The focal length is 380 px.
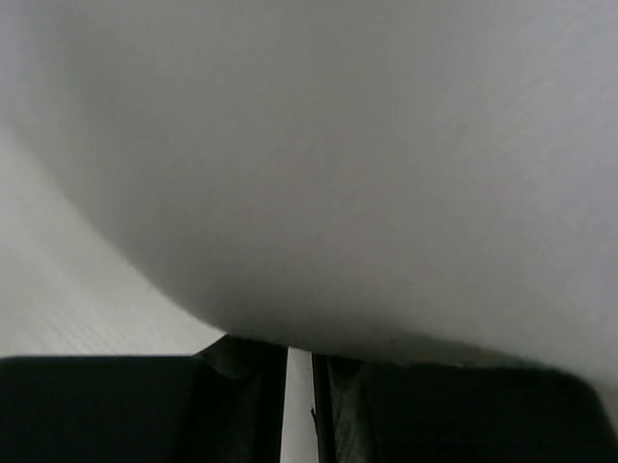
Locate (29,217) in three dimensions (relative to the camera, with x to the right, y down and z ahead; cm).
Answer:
(-15.1, -1.1, 20.2)

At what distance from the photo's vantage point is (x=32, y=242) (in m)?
0.20

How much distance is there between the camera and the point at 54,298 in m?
0.21

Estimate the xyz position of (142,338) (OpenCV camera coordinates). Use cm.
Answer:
(-9.5, 5.8, 21.6)

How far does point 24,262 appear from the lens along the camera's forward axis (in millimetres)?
204

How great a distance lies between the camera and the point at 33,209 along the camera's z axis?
0.661 ft

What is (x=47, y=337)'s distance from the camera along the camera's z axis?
0.21 metres

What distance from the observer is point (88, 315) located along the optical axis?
212 millimetres

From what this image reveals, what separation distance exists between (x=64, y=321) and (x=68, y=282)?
23mm

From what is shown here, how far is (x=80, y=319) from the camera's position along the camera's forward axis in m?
0.21

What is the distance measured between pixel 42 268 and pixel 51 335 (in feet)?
0.12

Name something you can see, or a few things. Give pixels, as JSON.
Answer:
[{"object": "pillow", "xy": [367, 164]}]

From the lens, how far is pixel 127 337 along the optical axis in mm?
215
